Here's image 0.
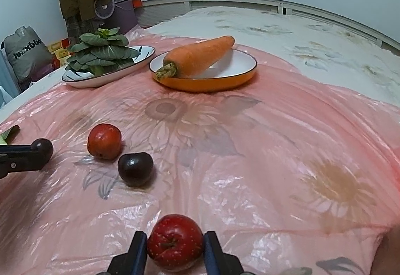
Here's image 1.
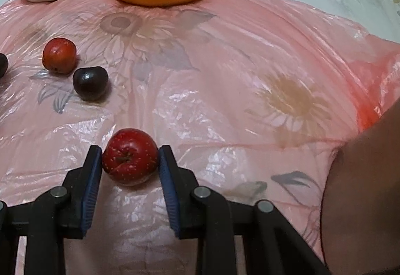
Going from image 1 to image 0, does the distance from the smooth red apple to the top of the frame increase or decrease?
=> Increase.
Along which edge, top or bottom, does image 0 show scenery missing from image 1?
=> Top.
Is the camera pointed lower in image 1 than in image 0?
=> Yes.
